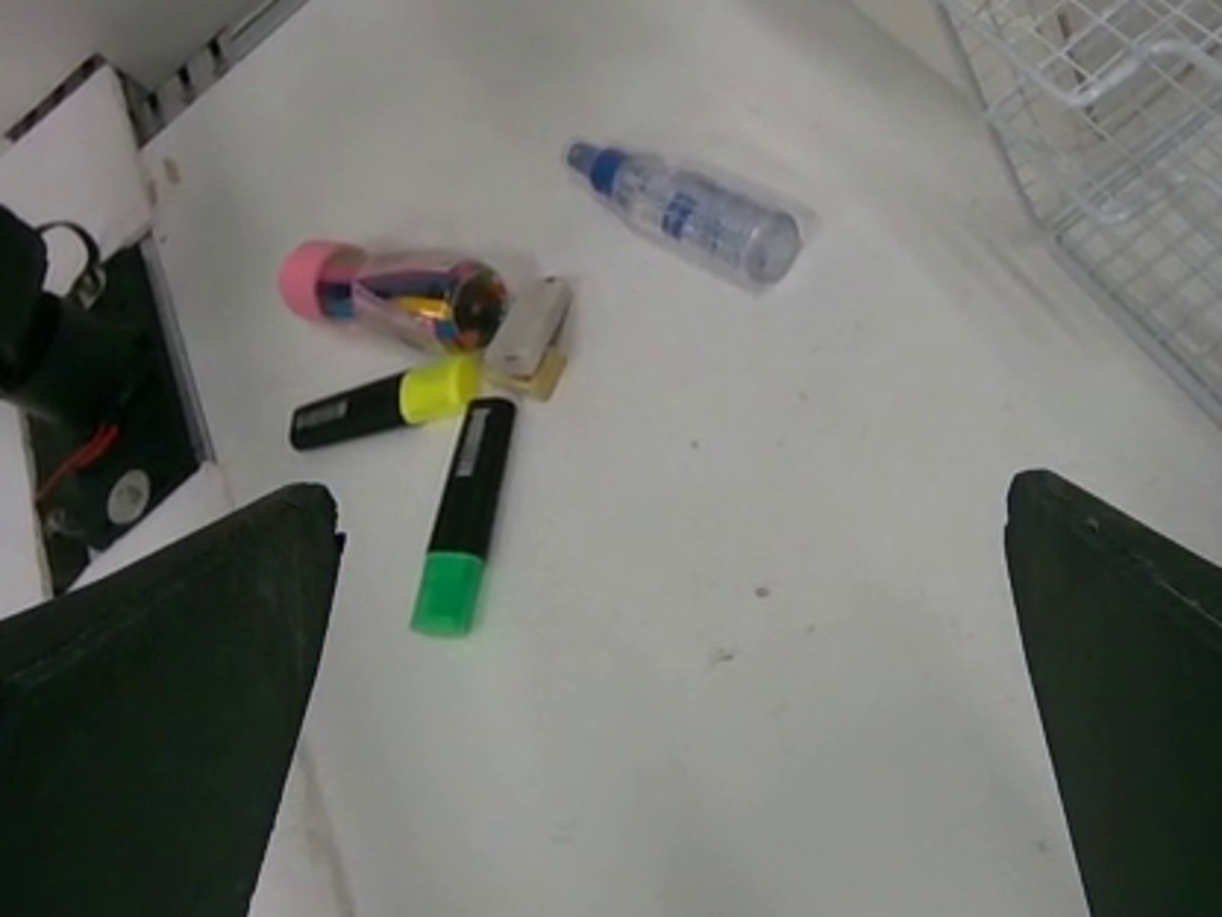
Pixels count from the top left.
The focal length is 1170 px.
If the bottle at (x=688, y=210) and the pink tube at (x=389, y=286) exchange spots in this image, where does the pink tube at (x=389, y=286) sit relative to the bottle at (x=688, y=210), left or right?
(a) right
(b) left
(a) right
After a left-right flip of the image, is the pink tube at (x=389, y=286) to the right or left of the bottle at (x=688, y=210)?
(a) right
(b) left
(a) right
